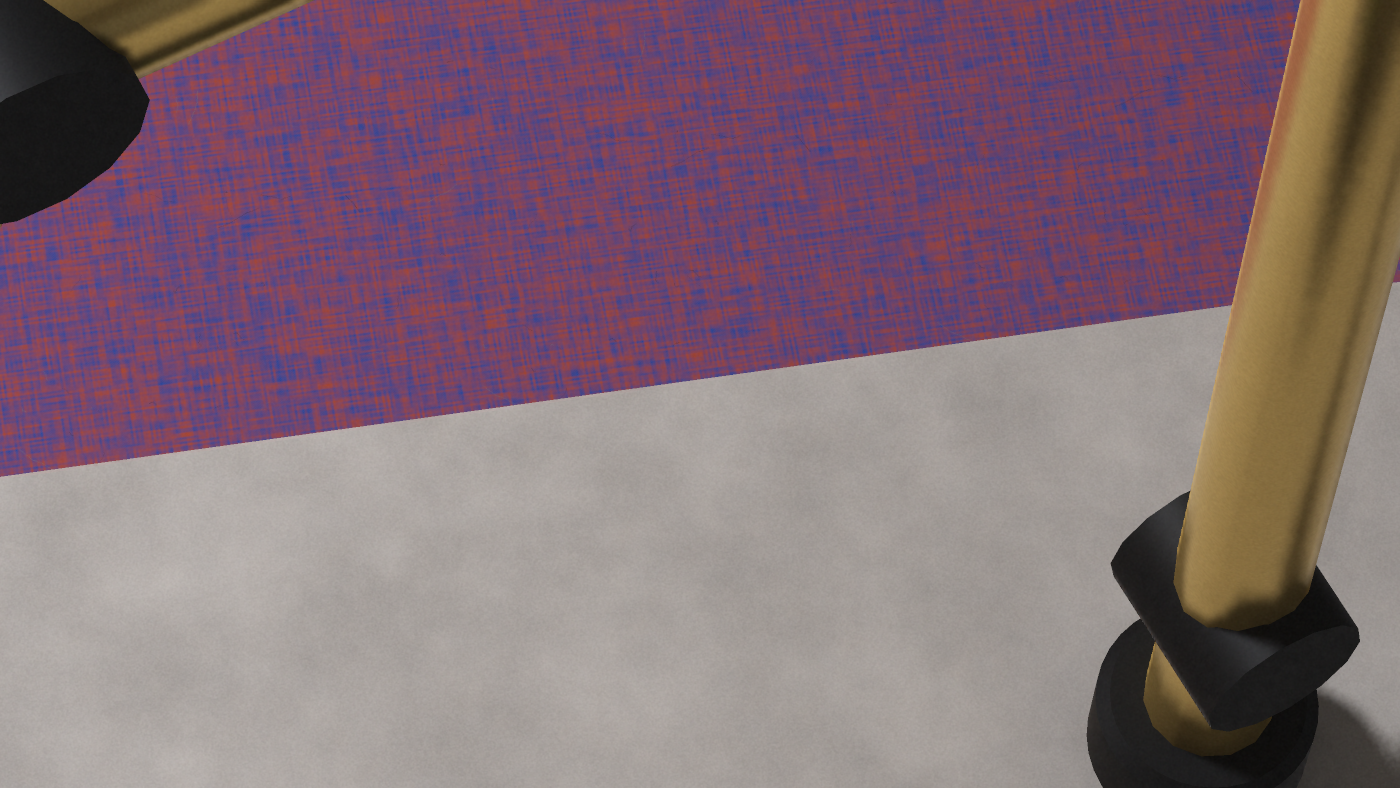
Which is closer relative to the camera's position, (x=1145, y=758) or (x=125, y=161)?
(x=1145, y=758)

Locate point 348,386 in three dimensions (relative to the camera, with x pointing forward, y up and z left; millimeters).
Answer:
(2709, 3, 152)

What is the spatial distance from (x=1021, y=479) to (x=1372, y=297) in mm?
346

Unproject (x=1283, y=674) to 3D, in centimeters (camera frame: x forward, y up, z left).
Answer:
(184.0, -8.2, -17.1)

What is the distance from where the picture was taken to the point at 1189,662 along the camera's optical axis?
183.7 centimetres

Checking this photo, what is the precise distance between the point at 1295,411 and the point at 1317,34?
0.186 meters

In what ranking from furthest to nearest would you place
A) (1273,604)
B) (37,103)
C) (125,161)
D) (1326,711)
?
(125,161)
(1326,711)
(1273,604)
(37,103)

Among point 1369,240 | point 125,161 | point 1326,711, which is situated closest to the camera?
point 1369,240

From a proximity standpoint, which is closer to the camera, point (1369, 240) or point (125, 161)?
point (1369, 240)

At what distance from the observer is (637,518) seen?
6.472 feet

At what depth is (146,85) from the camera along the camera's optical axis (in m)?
2.774

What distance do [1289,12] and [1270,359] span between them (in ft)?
3.792

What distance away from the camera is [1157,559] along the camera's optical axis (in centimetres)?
184.1

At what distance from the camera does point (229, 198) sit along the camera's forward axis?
108.26 inches

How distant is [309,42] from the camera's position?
9.149ft

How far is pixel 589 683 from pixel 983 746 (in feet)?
0.406

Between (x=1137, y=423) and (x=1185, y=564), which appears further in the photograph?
(x=1137, y=423)

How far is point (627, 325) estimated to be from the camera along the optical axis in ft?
8.955

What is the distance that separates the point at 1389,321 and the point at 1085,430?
10.8 cm

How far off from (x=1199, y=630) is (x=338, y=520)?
0.965ft

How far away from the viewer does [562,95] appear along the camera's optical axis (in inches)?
109.52

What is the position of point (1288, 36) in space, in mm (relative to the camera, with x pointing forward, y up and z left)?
(2813, 160, -264)

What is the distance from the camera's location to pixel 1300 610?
71.91 inches
